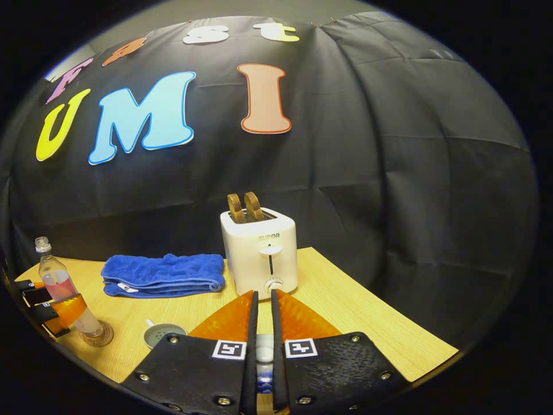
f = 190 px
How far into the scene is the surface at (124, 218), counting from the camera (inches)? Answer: 15.2 in.
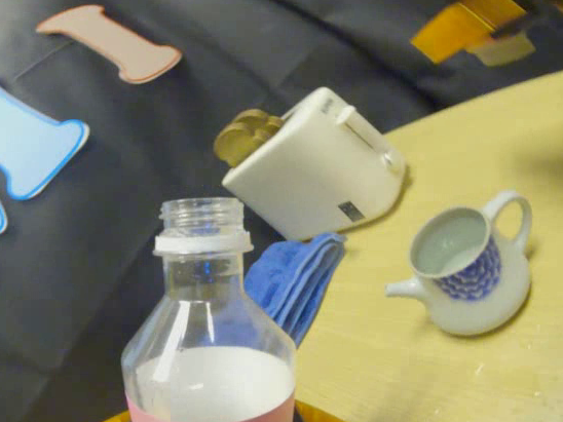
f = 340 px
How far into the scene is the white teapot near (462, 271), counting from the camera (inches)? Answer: 6.7 in.
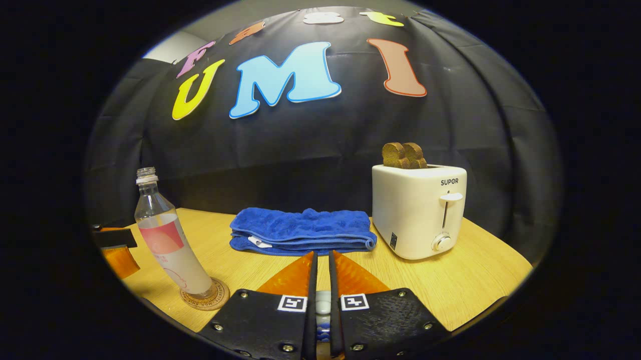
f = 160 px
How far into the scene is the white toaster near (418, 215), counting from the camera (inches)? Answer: 7.3 in.
